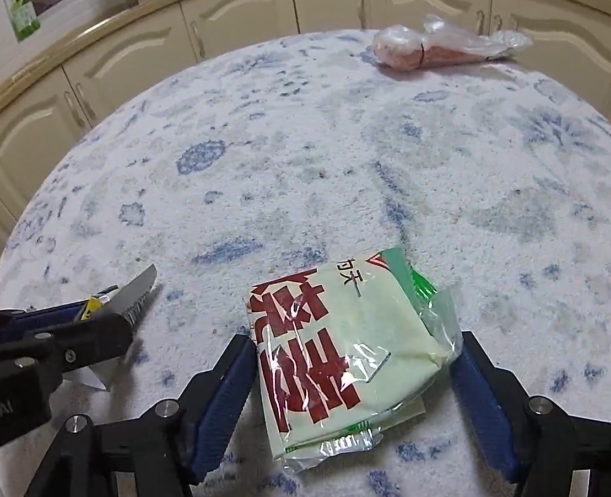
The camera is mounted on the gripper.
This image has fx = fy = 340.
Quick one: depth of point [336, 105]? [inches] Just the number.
9.2
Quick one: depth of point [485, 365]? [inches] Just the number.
3.3
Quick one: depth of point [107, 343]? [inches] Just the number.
4.5
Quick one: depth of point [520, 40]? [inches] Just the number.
8.7
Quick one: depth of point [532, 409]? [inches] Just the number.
2.5
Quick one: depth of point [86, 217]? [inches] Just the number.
8.4
